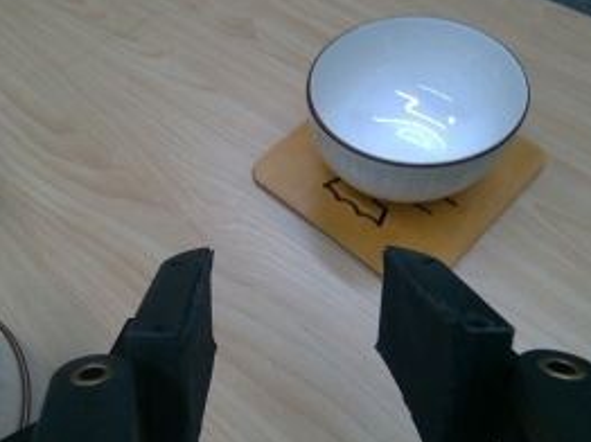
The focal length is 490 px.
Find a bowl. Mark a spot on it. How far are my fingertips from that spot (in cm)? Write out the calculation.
Where the fingertips would meet: pixel (297, 281), depth: about 11.2 cm
Bowl: pixel (416, 84), depth: about 27.4 cm
Ahead = object depth - fingertip depth = 27.4 - 11.2 = 16.2 cm
Right of the fingertips: about 7.9 cm
Down from the fingertips: about -10.1 cm
Distance = sqrt(ahead^2 + right^2 + down^2) = sqrt(16.2^2 + 7.9^2 + (-10.1)^2) = 20.7 cm
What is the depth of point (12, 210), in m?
0.334
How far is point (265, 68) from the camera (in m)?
0.381
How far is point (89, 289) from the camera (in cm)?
29.8
